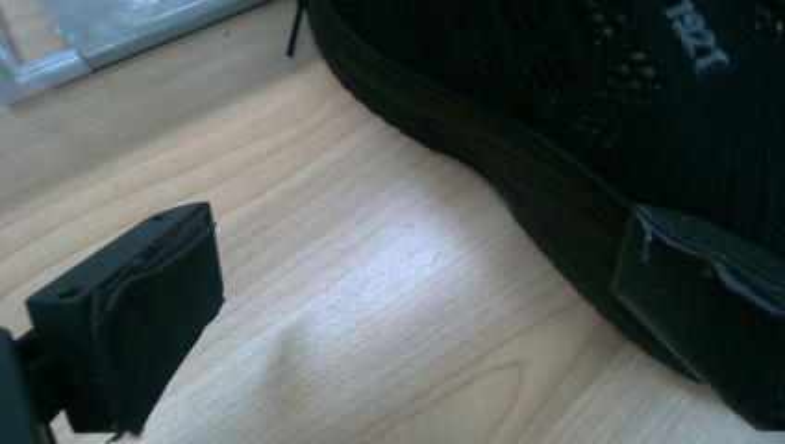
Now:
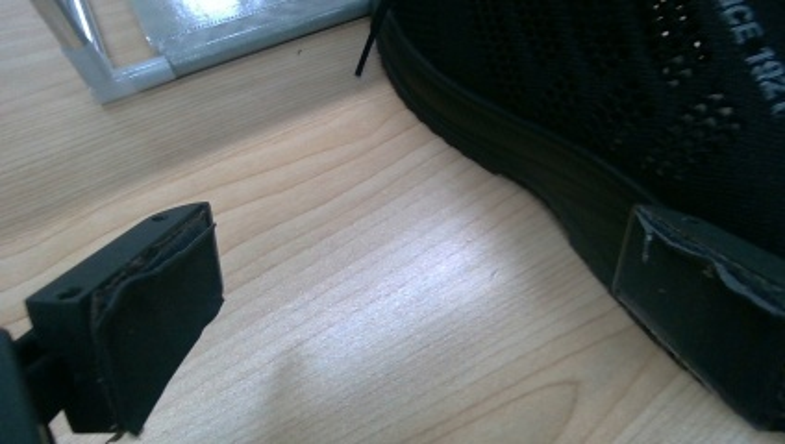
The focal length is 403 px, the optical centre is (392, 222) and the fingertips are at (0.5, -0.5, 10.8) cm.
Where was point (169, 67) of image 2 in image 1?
[81, 60]
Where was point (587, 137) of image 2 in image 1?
[517, 108]
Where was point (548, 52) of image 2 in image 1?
[472, 18]
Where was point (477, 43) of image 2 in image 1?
[402, 14]
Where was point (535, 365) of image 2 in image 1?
[480, 349]
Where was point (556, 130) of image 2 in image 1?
[487, 102]
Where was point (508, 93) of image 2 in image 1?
[437, 66]
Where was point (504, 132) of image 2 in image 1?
[438, 107]
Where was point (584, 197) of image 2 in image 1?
[522, 171]
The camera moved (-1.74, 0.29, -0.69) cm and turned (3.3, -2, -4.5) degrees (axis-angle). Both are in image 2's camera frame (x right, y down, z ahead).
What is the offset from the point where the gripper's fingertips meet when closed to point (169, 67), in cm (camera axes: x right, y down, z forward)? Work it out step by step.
Match in image 1: (81, 60)
Lens distortion: small
With the camera's turn undone = (81, 60) rotated by (-3.3, 2, 4.5) degrees = (121, 68)
Disparity in x = 121 - 169 = -48 px
Pixels from centre = 121 - 392 = -271 px
Depth = (focal length * move right - pixels from centre * move ahead) / disparity = (403 * (-1.74) - (-271) * (-0.69)) / (-48) = (-701.22 - 186.99) / (-48) = -888.21 / (-48) = 18.5 cm
Right of the camera ≈ -10.4 cm
Down from the camera ≈ -7.2 cm
From the fingertips = (right, down, depth) - fingertips = (-10.4, -7.2, 18.5) - (0.5, -0.5, 10.8) = (-10.9, -6.7, 7.7) cm
Would the fingertips close on that exact spot? no
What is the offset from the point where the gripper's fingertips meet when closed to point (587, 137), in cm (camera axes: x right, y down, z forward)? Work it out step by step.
Match in image 1: (517, 108)
Lens distortion: small
With the camera's turn undone = (517, 108) rotated by (-3.3, 2, 4.5) degrees = (538, 142)
Disparity in x = 538 - 587 = -49 px
Pixels from centre = 538 - 392 = 146 px
Depth = (focal length * move right - pixels from centre * move ahead) / disparity = (403 * (-1.74) - 146 * (-0.69)) / (-49) = (-701.22 - (-100.74)) / (-49) = -600.48 / (-49) = 12.3 cm
Right of the camera = (x - centre x) * depth / focal length = (587 - 392) * 12.3 / 403 = 6.0 cm
Down from the camera = (y - centre y) * depth / focal length = (137 - 222) * 12.3 / 403 = -2.6 cm
From the fingertips = (right, down, depth) - fingertips = (6.0, -2.6, 12.3) - (0.5, -0.5, 10.8) = (5.5, -2.1, 1.5) cm
Would the fingertips close on that exact spot? no
